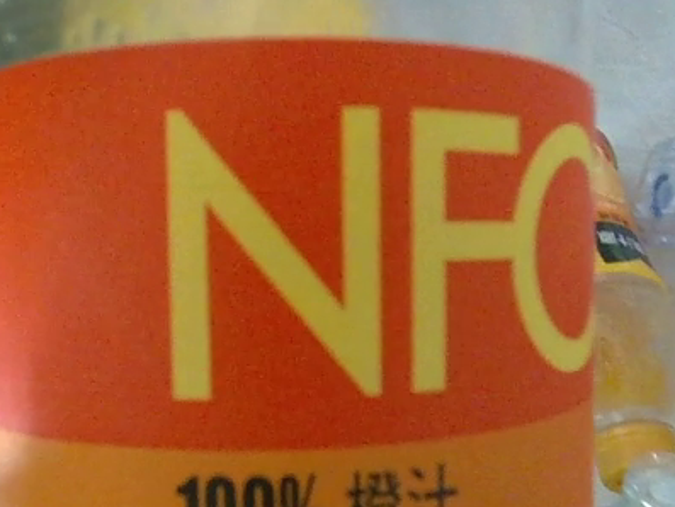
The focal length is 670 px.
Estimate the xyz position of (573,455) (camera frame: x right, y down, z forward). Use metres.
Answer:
(0.020, 0.017, 0.058)

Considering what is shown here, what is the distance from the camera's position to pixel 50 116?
48 millimetres

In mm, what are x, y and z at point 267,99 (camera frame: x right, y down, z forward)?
(-5, -10, 46)

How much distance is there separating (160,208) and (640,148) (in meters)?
0.424

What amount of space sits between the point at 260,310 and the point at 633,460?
0.837 feet

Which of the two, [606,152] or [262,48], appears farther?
[606,152]

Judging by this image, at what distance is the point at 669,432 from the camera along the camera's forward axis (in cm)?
26.9

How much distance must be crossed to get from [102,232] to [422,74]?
26mm

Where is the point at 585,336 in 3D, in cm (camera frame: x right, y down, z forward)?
(2.2, 0.7, 6.2)

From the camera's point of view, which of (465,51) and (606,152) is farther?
(606,152)

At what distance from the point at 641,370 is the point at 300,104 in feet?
0.934

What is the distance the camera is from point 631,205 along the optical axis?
0.349m

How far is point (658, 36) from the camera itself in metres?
0.476

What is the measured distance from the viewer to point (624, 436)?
0.268m

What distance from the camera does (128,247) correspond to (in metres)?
0.046

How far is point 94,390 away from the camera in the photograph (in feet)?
0.153

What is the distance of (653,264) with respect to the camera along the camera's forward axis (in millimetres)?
358

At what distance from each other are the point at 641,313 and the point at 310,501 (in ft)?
0.928

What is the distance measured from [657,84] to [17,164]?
0.469 meters

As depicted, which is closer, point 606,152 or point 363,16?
point 363,16

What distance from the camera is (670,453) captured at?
0.807 ft
